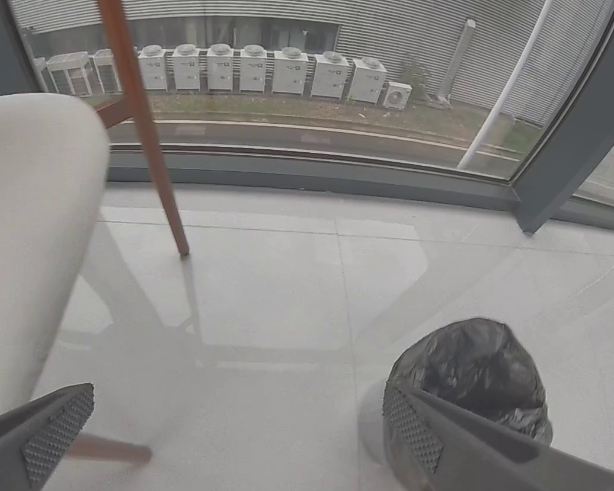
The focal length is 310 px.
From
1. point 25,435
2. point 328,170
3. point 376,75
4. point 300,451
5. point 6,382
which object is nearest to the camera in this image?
point 25,435

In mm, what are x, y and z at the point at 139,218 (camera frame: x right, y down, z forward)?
(-395, -66, 657)

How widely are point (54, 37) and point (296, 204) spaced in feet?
2.28

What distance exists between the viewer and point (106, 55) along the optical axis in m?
0.50

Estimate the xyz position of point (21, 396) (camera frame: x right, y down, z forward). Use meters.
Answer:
(-0.157, 0.090, 0.115)

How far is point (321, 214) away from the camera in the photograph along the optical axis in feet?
2.55

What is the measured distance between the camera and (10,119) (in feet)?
0.66

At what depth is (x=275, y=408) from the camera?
1.677 feet

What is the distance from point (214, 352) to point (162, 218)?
0.35 meters

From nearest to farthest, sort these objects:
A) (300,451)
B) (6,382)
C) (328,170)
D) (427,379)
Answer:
(6,382) < (427,379) < (300,451) < (328,170)

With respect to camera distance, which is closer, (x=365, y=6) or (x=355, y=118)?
(x=365, y=6)

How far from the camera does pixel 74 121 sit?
0.728 ft

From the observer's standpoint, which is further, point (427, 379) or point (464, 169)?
point (464, 169)

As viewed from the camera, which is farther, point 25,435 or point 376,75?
point 376,75

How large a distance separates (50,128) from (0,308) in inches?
7.22

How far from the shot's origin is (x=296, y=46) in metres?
0.57

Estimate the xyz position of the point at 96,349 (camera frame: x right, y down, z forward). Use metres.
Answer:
(-0.393, 0.206, 0.479)

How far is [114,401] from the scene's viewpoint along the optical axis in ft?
1.45

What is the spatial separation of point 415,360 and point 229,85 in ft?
2.07

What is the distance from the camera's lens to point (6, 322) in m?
0.12

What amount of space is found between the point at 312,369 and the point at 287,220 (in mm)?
350

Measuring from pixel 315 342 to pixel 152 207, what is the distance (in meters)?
0.50

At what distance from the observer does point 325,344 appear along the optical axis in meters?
0.60
